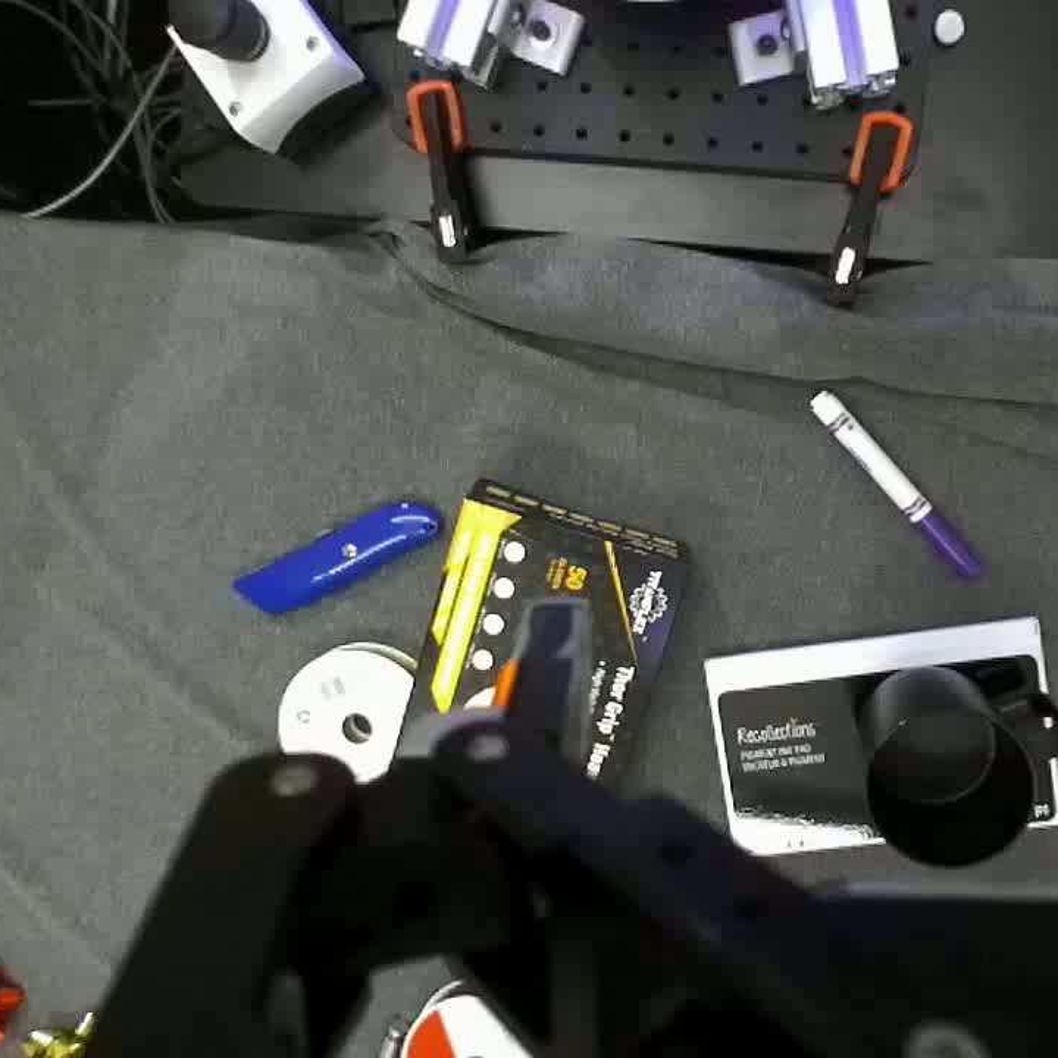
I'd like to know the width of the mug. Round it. 4 in
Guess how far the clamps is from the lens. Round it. 24 in
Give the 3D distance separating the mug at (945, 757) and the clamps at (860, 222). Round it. 12 in
